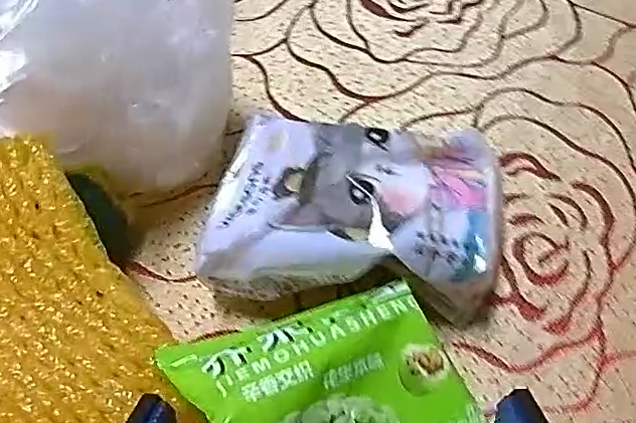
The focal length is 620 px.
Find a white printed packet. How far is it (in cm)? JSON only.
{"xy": [316, 203], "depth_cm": 13.6}
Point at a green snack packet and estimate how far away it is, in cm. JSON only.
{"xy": [343, 402], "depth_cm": 12.0}
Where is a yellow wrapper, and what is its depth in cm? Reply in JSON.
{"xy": [19, 339], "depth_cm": 10.8}
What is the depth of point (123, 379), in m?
0.119
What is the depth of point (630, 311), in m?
0.149
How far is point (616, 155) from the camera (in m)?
0.185
